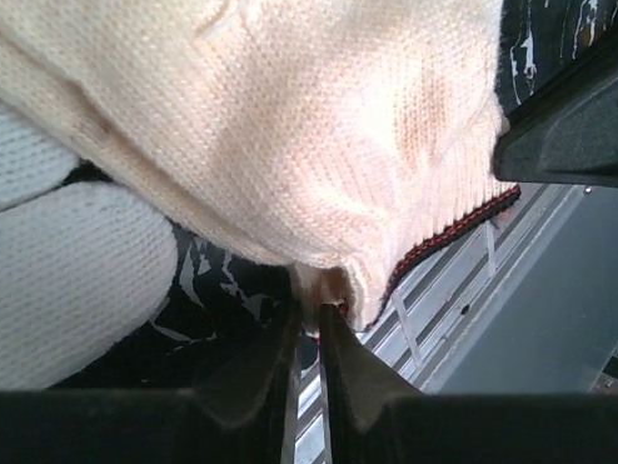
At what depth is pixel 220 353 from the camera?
13.6 cm

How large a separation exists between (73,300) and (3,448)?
2.32 inches

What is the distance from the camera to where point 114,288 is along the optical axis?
9.1 cm

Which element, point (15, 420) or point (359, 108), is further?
point (359, 108)

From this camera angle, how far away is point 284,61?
88mm

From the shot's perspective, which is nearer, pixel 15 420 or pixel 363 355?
pixel 15 420

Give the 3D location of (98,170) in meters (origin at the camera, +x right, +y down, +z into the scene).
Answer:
(-0.040, -0.012, 0.094)

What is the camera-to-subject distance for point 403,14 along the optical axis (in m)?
0.106

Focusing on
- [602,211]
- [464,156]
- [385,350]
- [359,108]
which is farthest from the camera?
[602,211]

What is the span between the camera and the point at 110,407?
0.033 m

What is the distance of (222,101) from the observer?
8.6 centimetres

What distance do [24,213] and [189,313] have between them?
2.06 inches

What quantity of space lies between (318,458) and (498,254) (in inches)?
5.50

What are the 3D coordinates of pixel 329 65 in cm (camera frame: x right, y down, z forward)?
(0.4, -3.1, 9.3)

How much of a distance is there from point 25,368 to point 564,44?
25.1cm

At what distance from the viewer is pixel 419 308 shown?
21.5 centimetres

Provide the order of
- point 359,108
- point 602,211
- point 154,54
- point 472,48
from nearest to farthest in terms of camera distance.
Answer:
point 154,54
point 359,108
point 472,48
point 602,211

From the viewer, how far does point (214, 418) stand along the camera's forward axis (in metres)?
0.042

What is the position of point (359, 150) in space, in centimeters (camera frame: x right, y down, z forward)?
(1.0, -1.6, 10.0)

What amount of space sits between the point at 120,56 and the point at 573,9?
0.225 m

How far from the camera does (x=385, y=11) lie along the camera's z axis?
103 millimetres

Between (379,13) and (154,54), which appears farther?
(379,13)
